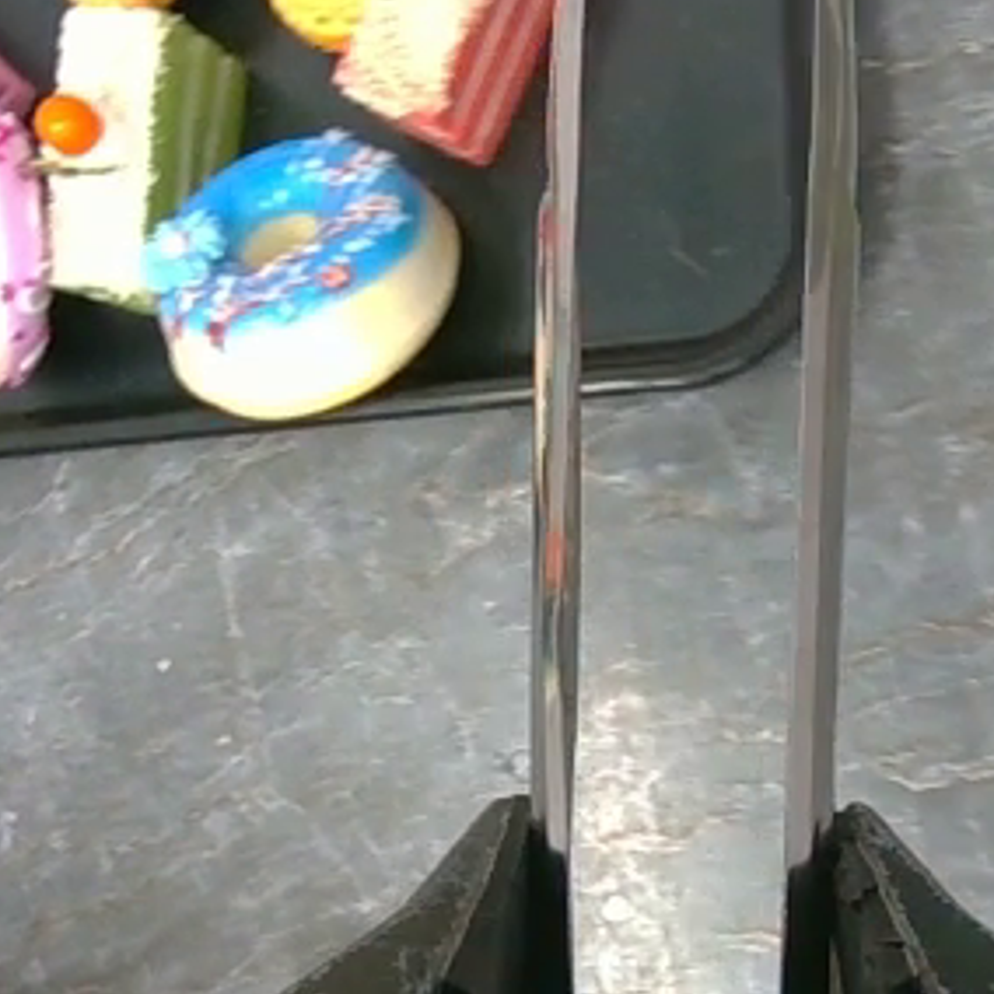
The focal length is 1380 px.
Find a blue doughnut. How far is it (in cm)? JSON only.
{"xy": [330, 180], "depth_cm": 29.8}
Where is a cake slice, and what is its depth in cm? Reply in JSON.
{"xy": [141, 110], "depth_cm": 31.1}
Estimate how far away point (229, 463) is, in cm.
34.9
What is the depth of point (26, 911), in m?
0.369
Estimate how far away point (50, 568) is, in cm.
36.4
